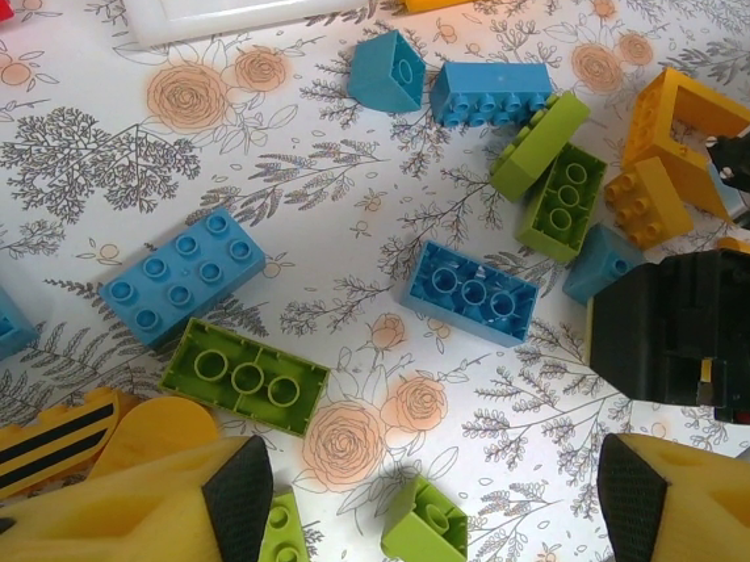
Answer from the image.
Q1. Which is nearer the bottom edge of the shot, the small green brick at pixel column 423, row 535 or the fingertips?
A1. the small green brick at pixel column 423, row 535

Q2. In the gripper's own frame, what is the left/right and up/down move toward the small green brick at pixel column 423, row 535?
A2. left 0 inches, then down 4 inches

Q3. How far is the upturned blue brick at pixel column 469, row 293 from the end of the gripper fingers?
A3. 7 inches

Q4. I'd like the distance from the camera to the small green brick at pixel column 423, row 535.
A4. 8 inches

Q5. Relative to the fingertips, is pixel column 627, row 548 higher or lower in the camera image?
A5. lower

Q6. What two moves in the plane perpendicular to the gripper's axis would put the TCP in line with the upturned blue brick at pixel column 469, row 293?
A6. right 1 inch, then down 2 inches

